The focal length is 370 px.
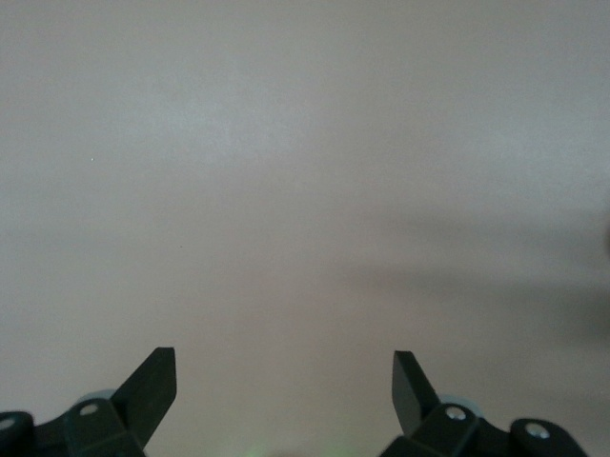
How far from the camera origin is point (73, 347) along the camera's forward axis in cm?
68.2

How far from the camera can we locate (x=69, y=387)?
696mm

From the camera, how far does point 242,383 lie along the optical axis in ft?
2.199

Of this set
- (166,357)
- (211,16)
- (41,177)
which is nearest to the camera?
(166,357)

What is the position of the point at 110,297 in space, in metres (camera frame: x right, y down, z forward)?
(-0.356, 0.117, 0.661)

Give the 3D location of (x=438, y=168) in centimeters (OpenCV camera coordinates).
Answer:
(20.8, -10.1, 58.6)

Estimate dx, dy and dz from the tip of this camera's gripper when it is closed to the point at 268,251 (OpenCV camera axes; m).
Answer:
(-0.057, -0.030, 0.462)

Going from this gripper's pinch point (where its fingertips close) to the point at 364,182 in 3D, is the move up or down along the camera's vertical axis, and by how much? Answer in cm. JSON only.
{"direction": "up", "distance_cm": 14.3}

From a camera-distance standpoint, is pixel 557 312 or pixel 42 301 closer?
pixel 557 312

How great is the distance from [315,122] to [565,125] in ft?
1.260

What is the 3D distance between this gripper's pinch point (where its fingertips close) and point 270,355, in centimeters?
52.1

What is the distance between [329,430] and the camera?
673 mm

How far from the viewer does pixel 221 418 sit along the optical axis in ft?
2.250

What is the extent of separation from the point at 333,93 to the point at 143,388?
0.537m

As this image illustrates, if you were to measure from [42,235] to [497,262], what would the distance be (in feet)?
2.572

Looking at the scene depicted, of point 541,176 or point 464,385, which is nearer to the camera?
point 541,176

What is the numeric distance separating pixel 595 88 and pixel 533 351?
429 mm

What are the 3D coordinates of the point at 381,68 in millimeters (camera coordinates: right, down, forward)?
(114, -254, 567)

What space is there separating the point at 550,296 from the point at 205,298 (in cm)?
58.3

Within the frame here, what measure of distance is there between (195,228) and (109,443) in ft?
1.831

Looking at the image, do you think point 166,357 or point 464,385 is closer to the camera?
point 166,357

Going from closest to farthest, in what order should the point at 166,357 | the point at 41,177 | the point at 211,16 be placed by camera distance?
the point at 166,357
the point at 211,16
the point at 41,177

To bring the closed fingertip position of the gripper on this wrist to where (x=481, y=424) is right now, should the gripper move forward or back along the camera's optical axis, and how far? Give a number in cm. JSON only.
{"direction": "back", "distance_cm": 5.6}

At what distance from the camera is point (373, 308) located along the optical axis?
24.79 inches

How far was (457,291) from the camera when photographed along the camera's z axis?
2.018 feet

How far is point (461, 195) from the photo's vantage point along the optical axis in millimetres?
590

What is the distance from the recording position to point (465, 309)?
61.9cm
